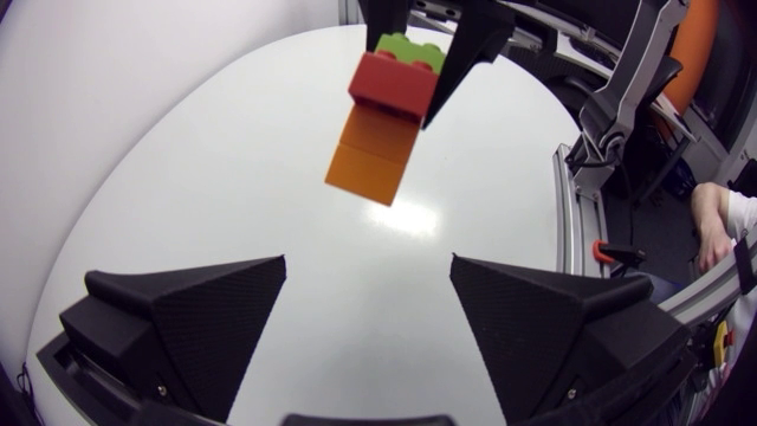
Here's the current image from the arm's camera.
Question: If the robot must leave behind whichever item appears nearer the top of the photo, which of the orange brick located at (x=367, y=175) or the green brick located at (x=411, y=52) does it take?
Answer: the orange brick

Question: A scanner reads this picture one horizontal line at a time, beginning with the bottom line. Which of the orange brick located at (x=367, y=175) or the green brick located at (x=411, y=52) does it reach first?
Answer: the orange brick

